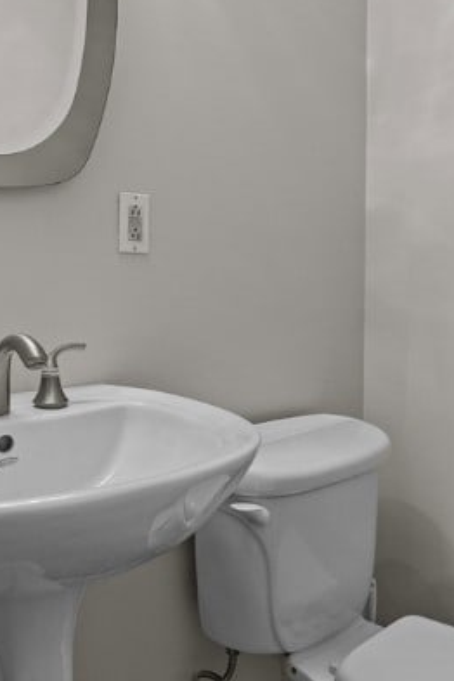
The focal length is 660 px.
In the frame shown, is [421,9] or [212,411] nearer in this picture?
[212,411]

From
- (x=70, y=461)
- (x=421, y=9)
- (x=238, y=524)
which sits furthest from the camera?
(x=421, y=9)

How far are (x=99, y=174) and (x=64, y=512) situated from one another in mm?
708

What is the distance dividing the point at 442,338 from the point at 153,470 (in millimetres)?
875

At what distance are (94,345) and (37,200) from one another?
265 millimetres

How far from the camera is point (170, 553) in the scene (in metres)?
1.25

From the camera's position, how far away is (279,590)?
1.17 metres

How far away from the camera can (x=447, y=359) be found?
155 cm

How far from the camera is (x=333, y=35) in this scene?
156cm

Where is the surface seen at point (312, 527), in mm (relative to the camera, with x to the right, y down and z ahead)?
(142, 320, 1186)

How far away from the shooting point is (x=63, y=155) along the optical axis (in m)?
1.05

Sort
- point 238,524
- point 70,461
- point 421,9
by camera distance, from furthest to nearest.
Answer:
point 421,9
point 238,524
point 70,461

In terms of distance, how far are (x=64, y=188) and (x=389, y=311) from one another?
0.90 meters

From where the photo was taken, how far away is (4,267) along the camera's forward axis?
1.00 m

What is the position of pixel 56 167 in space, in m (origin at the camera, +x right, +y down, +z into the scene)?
(-0.28, -0.28, 1.04)

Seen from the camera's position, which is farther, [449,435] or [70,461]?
[449,435]

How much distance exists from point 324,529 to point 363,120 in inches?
39.4

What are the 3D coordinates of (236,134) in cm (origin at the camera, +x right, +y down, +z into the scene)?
(2, -42, 135)

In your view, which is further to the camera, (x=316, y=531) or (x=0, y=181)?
(x=316, y=531)

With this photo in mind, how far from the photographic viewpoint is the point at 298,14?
1468 mm

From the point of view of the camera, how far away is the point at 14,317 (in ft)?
3.34

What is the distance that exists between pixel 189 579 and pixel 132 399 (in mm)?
473

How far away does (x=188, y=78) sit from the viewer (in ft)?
4.12
